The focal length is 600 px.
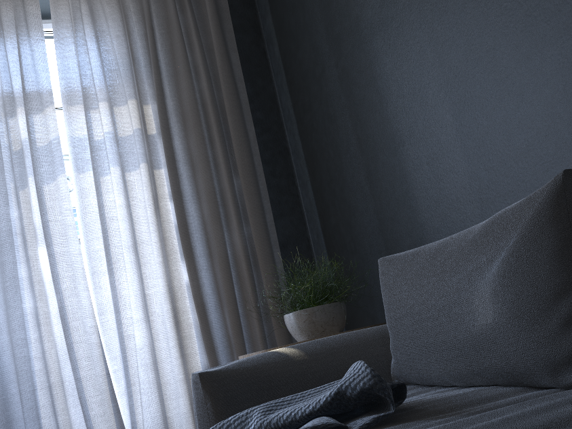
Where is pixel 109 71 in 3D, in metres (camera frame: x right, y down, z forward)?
(-0.89, -0.72, 3.07)

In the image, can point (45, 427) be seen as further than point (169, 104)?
No

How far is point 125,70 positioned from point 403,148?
1.65m

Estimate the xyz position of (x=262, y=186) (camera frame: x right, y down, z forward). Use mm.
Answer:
(-121, -149, 3172)

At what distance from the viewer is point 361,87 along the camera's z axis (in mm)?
2464

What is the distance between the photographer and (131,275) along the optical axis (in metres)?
2.87

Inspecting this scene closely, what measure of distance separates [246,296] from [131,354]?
0.59 meters

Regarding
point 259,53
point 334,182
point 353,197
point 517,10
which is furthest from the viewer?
point 259,53

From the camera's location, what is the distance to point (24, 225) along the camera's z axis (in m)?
2.74

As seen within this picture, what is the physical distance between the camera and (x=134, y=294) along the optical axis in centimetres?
285

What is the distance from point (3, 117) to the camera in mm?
2901

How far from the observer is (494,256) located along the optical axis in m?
1.19

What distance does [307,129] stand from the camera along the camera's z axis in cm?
314

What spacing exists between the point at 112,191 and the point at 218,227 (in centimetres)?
53

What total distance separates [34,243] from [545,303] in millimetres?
2297

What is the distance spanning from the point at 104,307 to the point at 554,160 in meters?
2.06

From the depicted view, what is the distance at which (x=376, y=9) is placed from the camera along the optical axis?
225 centimetres

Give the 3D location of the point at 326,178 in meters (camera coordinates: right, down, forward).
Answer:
(0.20, -0.18, 2.98)

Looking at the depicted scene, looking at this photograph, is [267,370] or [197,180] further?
[197,180]

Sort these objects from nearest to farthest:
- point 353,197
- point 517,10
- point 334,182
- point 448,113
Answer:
point 517,10 → point 448,113 → point 353,197 → point 334,182

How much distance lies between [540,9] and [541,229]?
669mm

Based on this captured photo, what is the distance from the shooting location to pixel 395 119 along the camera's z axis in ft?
7.35

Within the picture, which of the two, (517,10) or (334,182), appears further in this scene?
(334,182)
